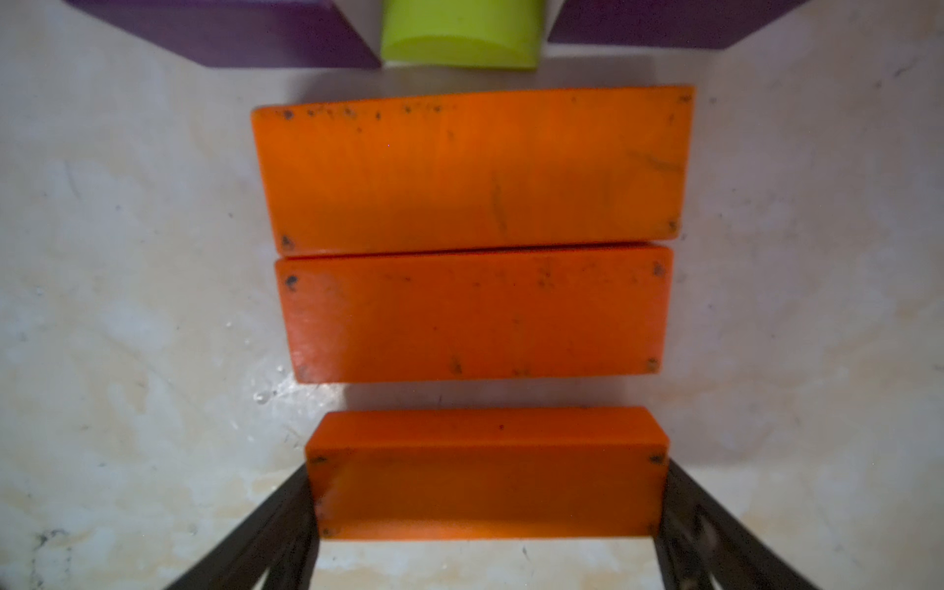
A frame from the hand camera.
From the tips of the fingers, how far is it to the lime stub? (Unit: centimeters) 10.1
